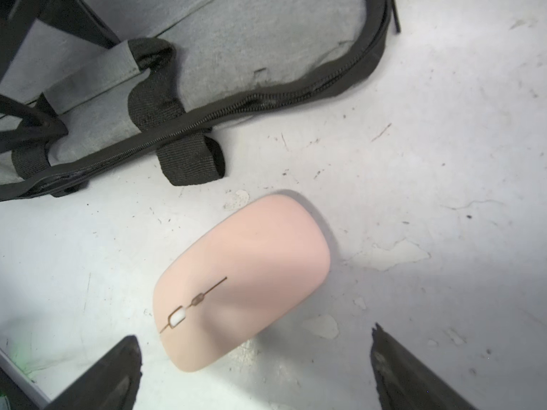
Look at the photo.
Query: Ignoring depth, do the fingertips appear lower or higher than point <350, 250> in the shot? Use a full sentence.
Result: The fingertips are lower in the shot.
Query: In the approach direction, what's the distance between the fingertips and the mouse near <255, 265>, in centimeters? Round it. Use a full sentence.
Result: For the fingertips to be even with the mouse near <255, 265>, the arm must advance 4 centimeters.
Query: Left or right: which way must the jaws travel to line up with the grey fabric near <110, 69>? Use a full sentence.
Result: Relative to the end effector, the grey fabric near <110, 69> falls on the left.
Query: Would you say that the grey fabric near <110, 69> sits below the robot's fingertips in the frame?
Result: No.
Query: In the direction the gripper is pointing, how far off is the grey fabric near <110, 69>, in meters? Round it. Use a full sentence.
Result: Measured along the approach axis, the fingertips are short of the grey fabric near <110, 69> by 0.13 meters.
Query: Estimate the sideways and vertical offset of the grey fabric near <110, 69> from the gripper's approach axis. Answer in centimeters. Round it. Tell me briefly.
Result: Go 10 centimeters to the left and 10 centimeters up.
